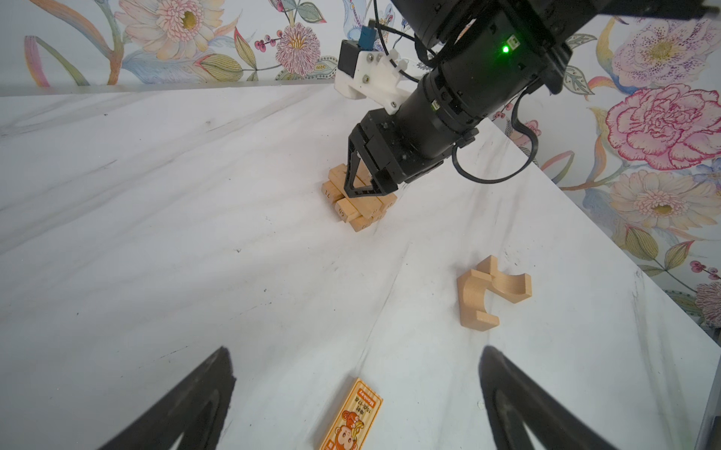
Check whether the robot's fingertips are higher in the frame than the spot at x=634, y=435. Yes.
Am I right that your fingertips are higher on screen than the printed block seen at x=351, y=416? Yes.
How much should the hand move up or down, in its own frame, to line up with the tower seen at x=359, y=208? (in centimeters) Down by 4.1 cm.
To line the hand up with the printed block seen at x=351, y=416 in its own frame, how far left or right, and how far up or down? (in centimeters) Left by 0.3 cm, down by 14.9 cm.
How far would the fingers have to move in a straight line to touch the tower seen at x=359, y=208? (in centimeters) roughly 22.6 cm
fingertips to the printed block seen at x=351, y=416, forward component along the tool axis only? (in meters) Approximately 0.060 m.
